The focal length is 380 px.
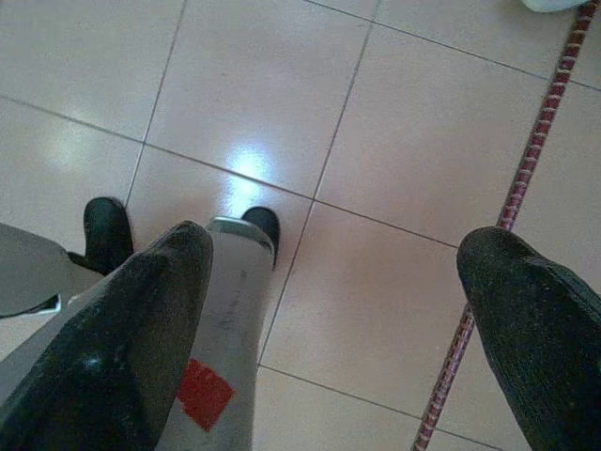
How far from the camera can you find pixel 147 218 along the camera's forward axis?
63.2 cm

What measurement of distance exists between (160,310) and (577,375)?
7.1 centimetres

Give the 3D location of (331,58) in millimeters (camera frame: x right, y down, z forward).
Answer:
(51, -253, 595)

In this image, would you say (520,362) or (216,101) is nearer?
(520,362)

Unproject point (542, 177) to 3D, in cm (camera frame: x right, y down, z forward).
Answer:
(37.7, -6.6, 58.4)

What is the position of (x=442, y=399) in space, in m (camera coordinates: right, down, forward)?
(0.243, 0.306, 0.637)

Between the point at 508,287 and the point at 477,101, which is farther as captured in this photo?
the point at 477,101

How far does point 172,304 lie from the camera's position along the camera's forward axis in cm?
7.3

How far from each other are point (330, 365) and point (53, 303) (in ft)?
1.394

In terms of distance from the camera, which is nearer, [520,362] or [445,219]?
[520,362]

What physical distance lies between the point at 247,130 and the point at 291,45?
0.149 metres

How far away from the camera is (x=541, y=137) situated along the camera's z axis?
1.903 ft

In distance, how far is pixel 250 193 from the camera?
24.44 inches

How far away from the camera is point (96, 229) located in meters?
0.601

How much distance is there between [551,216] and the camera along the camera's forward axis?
590 millimetres

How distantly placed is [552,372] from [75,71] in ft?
2.394

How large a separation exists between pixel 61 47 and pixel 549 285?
29.38 inches

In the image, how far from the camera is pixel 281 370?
652 millimetres

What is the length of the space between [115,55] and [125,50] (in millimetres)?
19

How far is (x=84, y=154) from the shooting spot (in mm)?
623

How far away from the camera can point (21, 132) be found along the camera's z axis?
623mm
